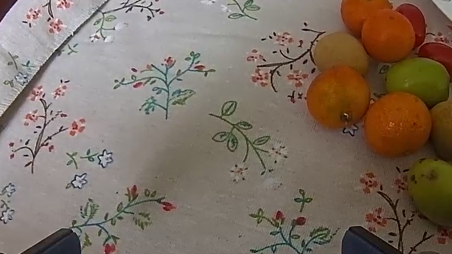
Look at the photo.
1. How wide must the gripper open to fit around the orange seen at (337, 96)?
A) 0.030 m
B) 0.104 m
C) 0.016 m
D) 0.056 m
A)
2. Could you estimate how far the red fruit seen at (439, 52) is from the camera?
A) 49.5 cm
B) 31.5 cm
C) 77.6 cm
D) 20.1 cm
D)
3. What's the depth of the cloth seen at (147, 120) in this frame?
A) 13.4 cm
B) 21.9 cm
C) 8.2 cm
B)
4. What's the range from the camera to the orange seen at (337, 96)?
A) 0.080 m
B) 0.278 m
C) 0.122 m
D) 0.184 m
D)
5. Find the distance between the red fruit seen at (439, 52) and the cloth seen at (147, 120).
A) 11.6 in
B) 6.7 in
B)
